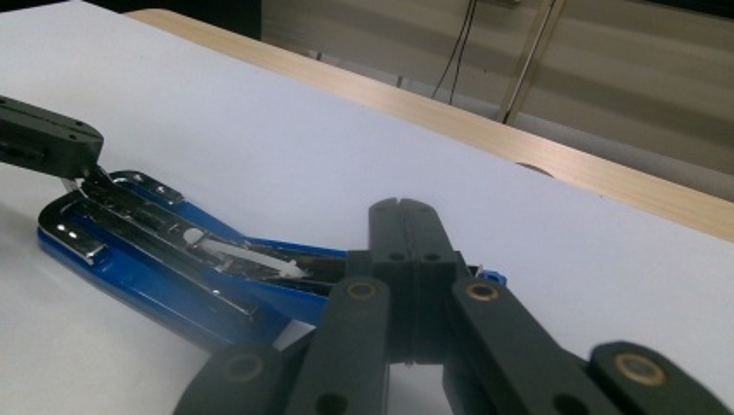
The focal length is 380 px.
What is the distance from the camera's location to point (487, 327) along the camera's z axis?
0.193ft

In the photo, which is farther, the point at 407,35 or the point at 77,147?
the point at 407,35

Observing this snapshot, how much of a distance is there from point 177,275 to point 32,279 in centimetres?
7.2

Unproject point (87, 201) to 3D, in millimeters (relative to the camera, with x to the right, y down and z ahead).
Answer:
(-134, -3, 179)

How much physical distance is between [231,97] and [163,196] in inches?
5.83

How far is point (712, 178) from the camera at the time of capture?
1.200 metres

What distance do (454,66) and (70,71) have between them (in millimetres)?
1220

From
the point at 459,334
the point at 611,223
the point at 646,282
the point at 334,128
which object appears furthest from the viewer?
the point at 334,128

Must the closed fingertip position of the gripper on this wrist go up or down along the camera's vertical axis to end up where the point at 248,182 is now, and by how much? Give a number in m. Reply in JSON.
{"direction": "up", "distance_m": 0.022}

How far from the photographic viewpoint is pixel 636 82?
3.795ft

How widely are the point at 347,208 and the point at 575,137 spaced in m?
1.345

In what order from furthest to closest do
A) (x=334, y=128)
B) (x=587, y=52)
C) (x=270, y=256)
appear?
(x=587, y=52)
(x=334, y=128)
(x=270, y=256)

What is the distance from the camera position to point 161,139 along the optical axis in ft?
0.852

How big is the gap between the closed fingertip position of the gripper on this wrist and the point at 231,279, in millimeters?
64

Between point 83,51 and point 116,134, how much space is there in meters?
0.158

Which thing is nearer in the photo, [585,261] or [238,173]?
[585,261]

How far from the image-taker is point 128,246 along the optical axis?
16.7 centimetres

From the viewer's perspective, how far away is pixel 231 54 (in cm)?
43.0

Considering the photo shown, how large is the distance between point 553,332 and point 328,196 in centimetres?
14.3

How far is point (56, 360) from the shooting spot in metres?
0.145

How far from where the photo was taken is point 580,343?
0.583 ft

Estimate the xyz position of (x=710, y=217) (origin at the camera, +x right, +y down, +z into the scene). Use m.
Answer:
(0.280, 0.008, 0.304)

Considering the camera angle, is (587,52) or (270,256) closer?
(270,256)

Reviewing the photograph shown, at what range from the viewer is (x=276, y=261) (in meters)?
0.138

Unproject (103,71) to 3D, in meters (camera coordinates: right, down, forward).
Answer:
(-0.227, -0.117, 0.322)

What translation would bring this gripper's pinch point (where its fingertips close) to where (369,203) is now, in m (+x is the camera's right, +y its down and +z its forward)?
(-0.007, -0.009, 0.123)

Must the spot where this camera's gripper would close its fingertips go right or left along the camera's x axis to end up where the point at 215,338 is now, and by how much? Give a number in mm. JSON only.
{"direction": "left", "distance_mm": 69}
